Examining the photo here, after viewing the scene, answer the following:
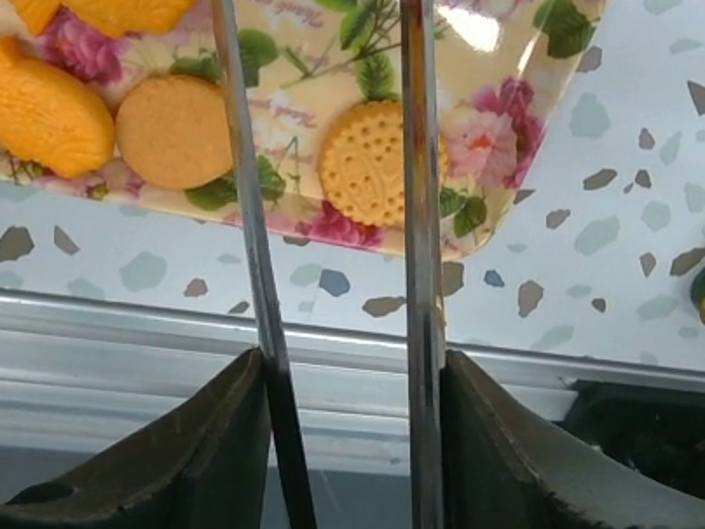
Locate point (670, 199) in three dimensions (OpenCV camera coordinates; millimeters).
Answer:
(134, -27, 287)

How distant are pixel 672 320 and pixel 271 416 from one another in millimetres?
262

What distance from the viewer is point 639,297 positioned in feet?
1.041

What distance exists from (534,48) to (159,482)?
0.210m

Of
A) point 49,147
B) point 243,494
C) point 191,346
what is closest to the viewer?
point 243,494

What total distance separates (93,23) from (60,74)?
0.069ft

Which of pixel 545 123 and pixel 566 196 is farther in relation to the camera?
pixel 566 196

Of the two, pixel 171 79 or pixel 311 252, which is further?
pixel 311 252

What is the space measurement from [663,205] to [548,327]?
75 mm

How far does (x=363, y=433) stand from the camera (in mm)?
345

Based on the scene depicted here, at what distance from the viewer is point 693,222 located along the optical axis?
11.63 inches

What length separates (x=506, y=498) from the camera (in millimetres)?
77

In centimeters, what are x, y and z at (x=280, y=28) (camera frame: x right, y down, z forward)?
(-2.4, -7.7, 22.7)

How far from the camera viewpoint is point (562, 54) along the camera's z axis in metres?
0.233

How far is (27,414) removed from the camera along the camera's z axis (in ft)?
1.030

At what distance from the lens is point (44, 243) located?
10.55 inches

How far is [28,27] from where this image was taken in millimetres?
209

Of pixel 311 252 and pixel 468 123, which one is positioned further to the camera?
pixel 311 252

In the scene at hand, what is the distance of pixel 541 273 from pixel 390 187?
91mm

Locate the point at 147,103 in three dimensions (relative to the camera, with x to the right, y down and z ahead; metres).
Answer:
(-0.068, -0.053, 0.229)

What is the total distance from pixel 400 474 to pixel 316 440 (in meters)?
0.053

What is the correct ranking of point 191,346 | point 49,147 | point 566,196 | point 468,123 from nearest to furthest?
point 49,147 < point 468,123 < point 566,196 < point 191,346

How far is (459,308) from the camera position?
0.309 m
